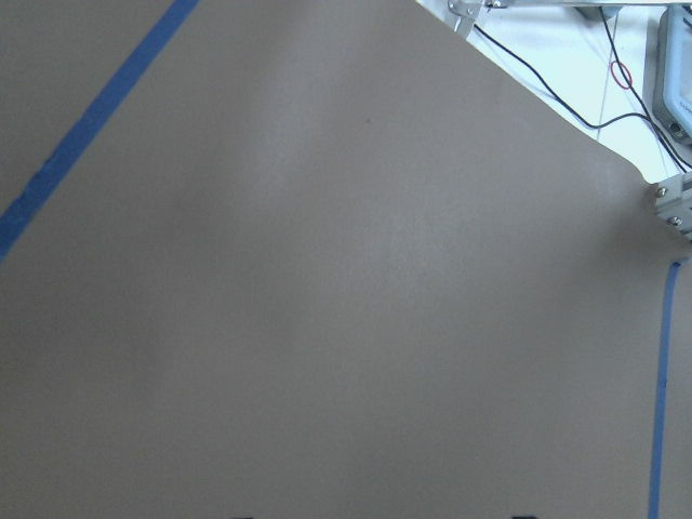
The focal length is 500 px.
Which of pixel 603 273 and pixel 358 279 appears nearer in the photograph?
pixel 358 279

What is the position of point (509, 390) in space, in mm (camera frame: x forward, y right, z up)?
(298, 97, -76)

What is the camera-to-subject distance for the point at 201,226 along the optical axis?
0.797 feet

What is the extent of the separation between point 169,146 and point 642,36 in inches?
29.37

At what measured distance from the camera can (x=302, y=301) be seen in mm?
255

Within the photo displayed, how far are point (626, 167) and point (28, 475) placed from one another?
447 millimetres

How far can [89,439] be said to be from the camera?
19.7 cm

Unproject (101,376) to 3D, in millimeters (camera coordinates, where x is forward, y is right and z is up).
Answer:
(205, -100, -47)

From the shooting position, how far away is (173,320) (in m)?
0.224

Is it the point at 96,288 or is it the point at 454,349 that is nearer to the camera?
the point at 96,288

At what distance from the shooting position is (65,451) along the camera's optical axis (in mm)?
192

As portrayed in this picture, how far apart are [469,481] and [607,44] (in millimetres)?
636

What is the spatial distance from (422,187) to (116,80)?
0.583 feet

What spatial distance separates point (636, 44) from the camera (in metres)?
0.703

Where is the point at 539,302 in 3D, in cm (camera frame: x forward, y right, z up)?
(32.9, 12.6, -2.6)

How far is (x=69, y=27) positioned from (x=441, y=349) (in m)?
0.251

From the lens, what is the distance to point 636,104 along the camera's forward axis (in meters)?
0.661

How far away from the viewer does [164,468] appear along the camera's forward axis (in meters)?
0.206

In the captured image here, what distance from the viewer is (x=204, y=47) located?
0.271m

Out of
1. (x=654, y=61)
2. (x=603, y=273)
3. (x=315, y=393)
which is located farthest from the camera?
(x=654, y=61)

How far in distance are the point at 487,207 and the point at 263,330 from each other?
175mm

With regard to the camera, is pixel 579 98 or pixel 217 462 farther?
pixel 579 98

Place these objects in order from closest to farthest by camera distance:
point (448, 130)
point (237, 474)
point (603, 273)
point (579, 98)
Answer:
1. point (237, 474)
2. point (448, 130)
3. point (603, 273)
4. point (579, 98)
